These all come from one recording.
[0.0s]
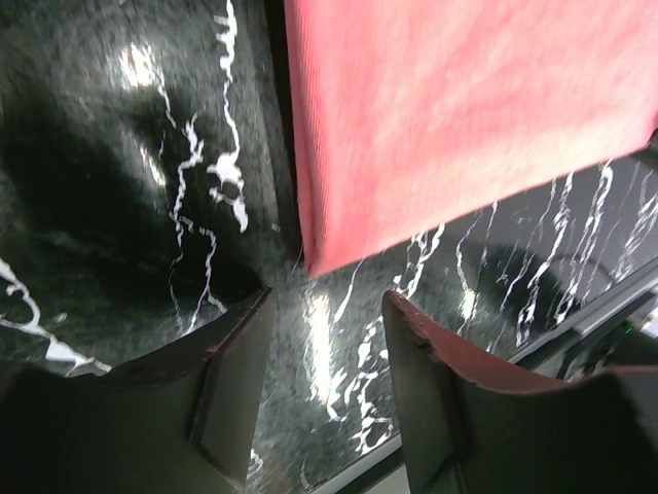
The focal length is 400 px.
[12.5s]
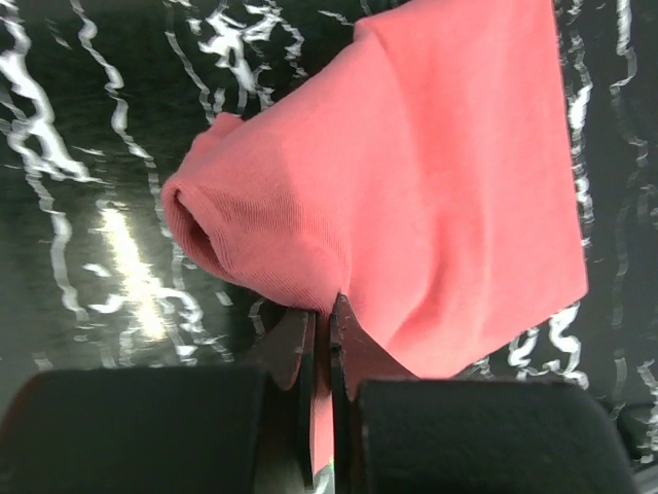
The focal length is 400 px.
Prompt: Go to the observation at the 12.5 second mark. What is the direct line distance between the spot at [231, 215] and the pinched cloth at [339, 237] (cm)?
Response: 4.1

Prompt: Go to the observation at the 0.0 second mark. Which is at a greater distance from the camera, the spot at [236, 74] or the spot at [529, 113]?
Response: spot at [529, 113]

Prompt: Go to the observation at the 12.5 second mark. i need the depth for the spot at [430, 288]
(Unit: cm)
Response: 22.9

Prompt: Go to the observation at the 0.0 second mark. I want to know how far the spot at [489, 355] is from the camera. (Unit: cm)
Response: 8.9

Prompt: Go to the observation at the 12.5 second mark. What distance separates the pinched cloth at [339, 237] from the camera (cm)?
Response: 14.6

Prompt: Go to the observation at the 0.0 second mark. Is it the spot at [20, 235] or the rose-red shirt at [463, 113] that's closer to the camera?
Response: spot at [20, 235]

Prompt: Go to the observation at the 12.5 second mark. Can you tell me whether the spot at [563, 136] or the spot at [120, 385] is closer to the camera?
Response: spot at [120, 385]

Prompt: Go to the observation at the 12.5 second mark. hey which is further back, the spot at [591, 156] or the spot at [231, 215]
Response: spot at [591, 156]

